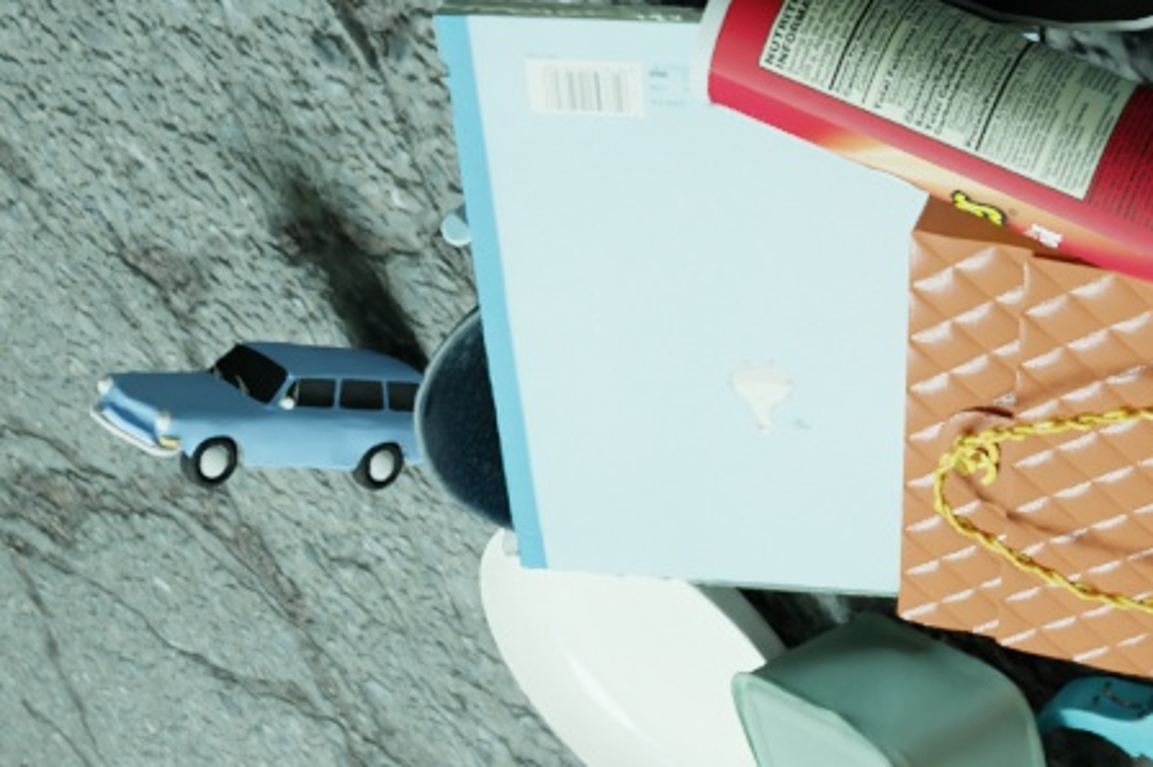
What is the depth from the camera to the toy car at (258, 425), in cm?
98.1
